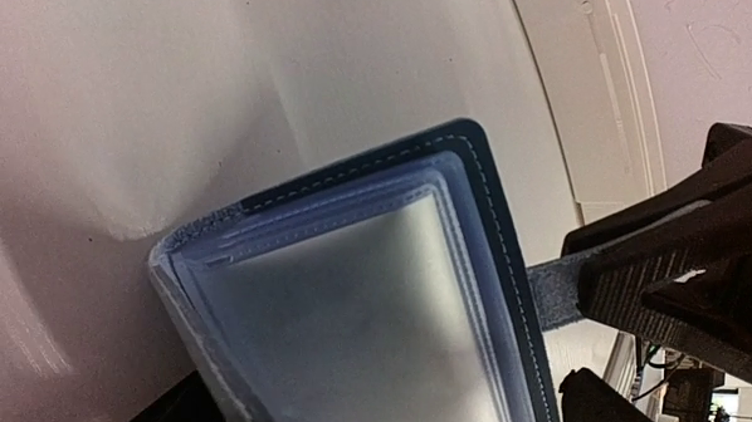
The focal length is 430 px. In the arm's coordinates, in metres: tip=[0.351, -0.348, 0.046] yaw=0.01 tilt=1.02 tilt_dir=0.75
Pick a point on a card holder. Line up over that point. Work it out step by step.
Card holder: at (350, 307)
Spot straight below the gripper: (389, 401)
Error right in the image ≈ -0.021 m
Error up in the image ≈ 0.026 m
Image right, in the arm's axes = (cos(yaw), sin(yaw)) = (cos(0.01), sin(0.01)) = (1.000, 0.010)
Image up, in the arm's axes = (-sin(yaw), cos(yaw)) = (-0.010, 1.000)
Move = error right × image right + error up × image up = -0.021 × (1.000, 0.010) + 0.026 × (-0.010, 1.000) = (-0.021, 0.026) m
New position = tip + move = (0.351, -0.348) + (-0.021, 0.026) = (0.330, -0.322) m
Distance to move = √((-0.021)² + 0.026²) = 0.033 m
Lined up before the move (within 0.02 m)? 0.033 ≥ 0.02, so no
